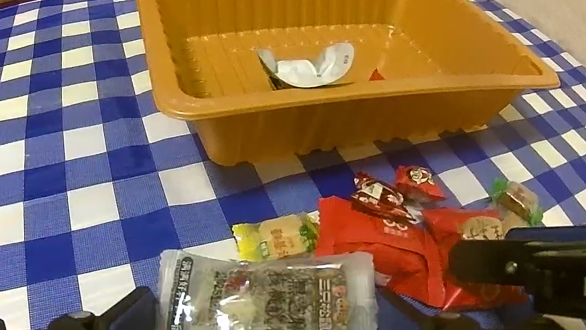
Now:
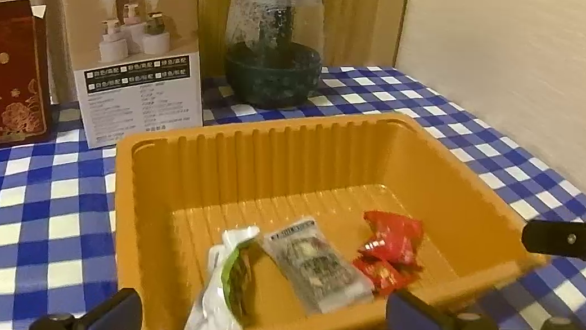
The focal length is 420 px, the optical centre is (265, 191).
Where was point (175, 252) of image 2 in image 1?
[192, 68]
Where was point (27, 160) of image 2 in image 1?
[36, 11]
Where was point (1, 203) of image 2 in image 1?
[10, 47]
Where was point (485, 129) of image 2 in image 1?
[488, 0]
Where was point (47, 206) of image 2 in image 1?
[58, 43]
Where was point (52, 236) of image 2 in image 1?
[65, 66]
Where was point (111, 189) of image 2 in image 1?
[123, 25]
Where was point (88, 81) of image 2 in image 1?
out of view
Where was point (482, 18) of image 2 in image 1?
out of view
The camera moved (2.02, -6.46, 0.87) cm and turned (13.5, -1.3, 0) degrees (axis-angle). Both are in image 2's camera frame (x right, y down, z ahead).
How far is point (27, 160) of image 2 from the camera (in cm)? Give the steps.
In image 1: (36, 11)
Lens distortion: too large to triangulate
Depth by eye ~ 39.6 cm
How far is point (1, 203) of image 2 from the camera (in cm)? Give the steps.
In image 1: (10, 47)
Lens distortion: too large to triangulate
Depth by eye ~ 33.7 cm
